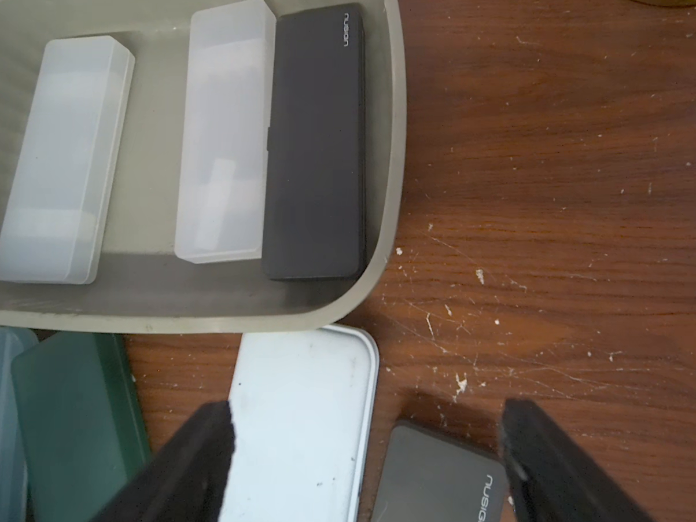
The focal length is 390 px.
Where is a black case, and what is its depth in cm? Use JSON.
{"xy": [315, 135], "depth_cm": 28.3}
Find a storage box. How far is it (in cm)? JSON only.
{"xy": [133, 0], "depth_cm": 33.5}
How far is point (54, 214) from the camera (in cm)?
30.7
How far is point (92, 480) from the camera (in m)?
0.254
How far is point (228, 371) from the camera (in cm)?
28.2
